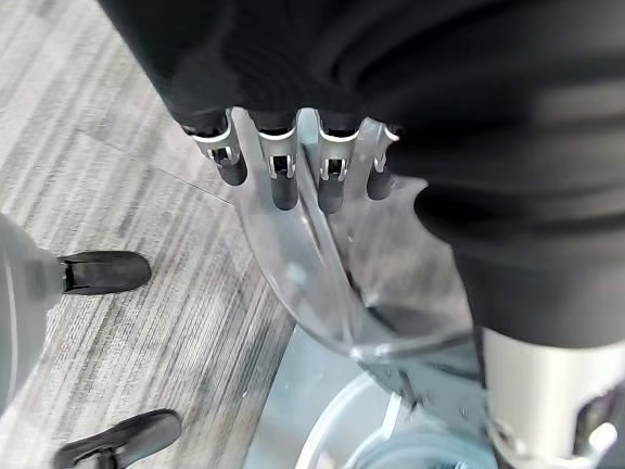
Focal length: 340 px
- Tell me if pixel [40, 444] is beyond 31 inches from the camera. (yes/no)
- no
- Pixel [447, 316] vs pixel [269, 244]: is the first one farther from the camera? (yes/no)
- no
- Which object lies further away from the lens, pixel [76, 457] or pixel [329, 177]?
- pixel [76, 457]
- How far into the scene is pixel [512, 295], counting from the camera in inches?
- 2.6 inches
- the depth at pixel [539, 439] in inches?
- 3.0 inches
